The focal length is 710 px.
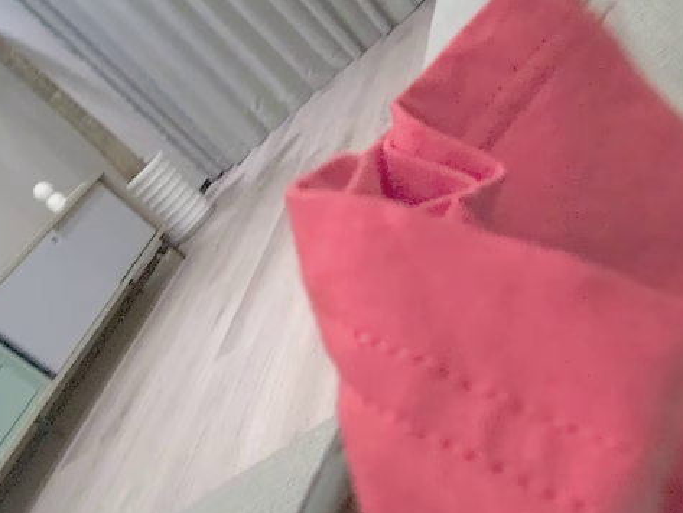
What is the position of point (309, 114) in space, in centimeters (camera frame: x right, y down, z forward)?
(-14.2, -66.8, 343.1)

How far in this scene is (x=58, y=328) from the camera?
98.17 inches

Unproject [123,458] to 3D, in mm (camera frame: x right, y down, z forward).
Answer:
(-547, 515, 1866)

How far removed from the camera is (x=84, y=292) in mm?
2658

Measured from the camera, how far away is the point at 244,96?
3.873m

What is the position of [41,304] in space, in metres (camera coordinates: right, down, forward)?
(-0.989, 0.161, 2.493)

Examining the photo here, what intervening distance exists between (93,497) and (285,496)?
5.352 ft

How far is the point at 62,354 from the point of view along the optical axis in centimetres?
245.5

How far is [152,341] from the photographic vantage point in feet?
8.240

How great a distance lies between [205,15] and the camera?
3.689m

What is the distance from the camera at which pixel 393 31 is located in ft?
11.485

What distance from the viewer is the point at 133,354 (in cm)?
260.9

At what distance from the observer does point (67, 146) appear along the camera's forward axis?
3.487 metres

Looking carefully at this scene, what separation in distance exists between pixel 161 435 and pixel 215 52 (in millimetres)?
2480
